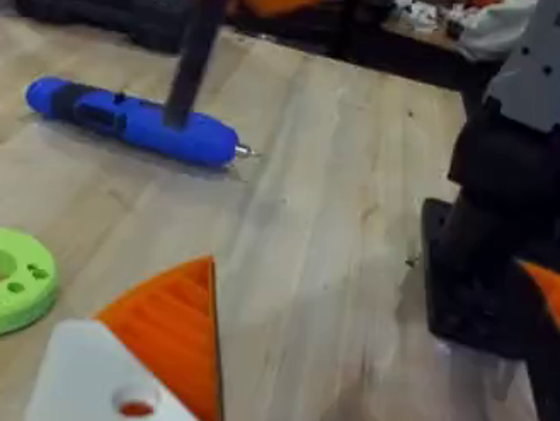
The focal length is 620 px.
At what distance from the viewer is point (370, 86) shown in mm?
895

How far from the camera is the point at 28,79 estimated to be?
658 millimetres

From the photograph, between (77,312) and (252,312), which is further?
(252,312)

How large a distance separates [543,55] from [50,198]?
14.17 inches

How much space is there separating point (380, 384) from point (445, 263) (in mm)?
144

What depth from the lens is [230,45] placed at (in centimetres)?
91.7

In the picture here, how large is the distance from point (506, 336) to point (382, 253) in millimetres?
120

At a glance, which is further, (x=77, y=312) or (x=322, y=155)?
(x=322, y=155)

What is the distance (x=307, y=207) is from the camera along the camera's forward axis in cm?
56.4

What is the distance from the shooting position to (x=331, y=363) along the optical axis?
1.303 feet

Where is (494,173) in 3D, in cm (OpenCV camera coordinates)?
(14.6, -2.5, 44.5)

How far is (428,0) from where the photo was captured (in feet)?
5.57

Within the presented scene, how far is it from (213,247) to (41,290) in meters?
0.15

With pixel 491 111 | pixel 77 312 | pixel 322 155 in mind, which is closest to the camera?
pixel 77 312

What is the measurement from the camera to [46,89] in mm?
577

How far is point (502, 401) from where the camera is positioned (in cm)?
40.8

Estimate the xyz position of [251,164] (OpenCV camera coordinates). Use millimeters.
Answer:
(-29, -44, 608)

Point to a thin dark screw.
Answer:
(193, 55)
